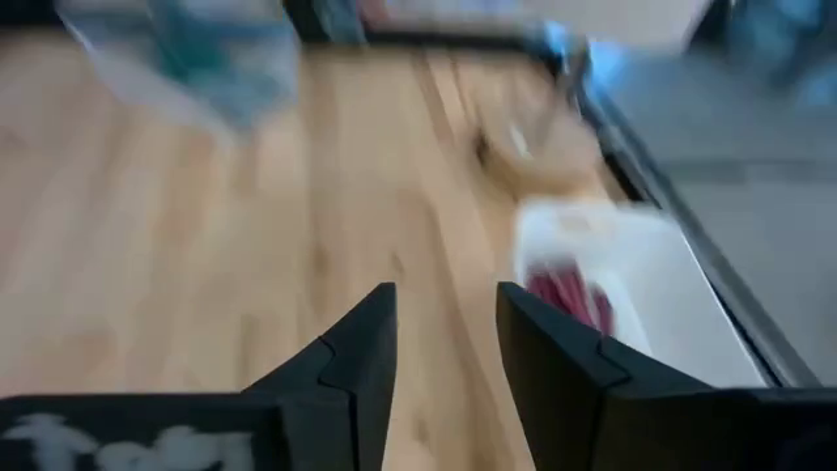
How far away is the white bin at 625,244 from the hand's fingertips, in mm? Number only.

320

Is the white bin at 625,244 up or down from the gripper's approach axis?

down

